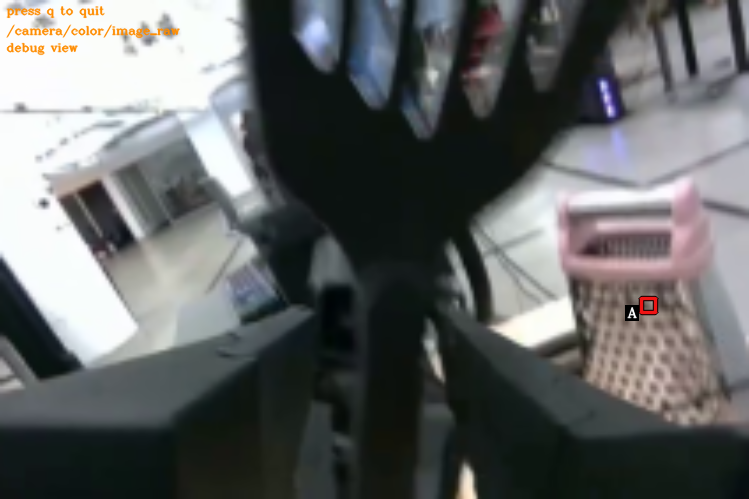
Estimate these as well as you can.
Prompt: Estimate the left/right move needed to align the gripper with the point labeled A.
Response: Right: 266 mm

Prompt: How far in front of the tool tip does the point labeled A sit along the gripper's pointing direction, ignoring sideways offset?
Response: 260 mm

